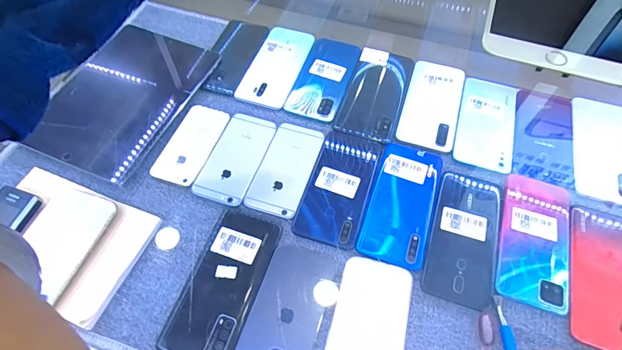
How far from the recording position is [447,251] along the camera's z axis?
1.417 feet

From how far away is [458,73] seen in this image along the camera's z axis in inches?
22.60

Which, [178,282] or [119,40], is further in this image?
[119,40]

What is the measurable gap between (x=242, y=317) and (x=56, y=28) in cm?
30.1

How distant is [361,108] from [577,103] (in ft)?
1.004

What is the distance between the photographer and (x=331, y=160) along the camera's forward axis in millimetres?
490

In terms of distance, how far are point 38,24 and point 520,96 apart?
0.569m

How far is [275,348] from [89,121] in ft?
1.807

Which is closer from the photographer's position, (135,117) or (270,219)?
(270,219)

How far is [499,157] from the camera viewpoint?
49.5cm

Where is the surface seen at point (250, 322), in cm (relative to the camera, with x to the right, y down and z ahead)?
(-6.1, 14.9, 38.8)

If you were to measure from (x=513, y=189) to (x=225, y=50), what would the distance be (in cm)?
45.3

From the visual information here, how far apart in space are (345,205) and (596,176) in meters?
0.320

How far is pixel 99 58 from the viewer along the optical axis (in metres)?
0.633

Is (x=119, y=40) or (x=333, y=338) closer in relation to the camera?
(x=333, y=338)

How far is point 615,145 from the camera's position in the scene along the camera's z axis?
0.507 meters

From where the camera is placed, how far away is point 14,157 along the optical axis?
508 millimetres

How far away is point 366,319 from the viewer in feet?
1.276

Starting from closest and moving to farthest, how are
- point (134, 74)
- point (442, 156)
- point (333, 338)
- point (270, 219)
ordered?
point (333, 338), point (270, 219), point (442, 156), point (134, 74)

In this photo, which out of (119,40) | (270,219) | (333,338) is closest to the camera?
(333,338)

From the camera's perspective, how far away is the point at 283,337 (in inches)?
15.00

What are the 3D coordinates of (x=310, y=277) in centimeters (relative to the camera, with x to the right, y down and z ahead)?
(0.0, 11.1, 41.4)

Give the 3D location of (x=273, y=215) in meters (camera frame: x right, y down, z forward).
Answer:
(-0.044, 0.048, 0.458)
